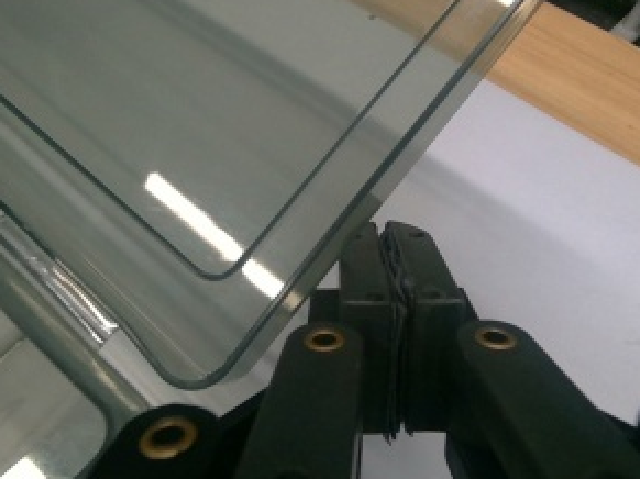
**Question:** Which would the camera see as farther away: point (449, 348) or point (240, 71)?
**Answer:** point (240, 71)

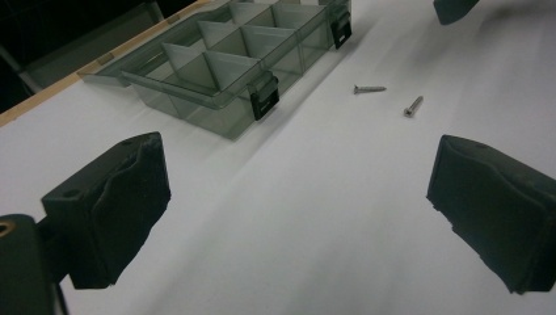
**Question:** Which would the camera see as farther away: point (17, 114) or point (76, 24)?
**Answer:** point (76, 24)

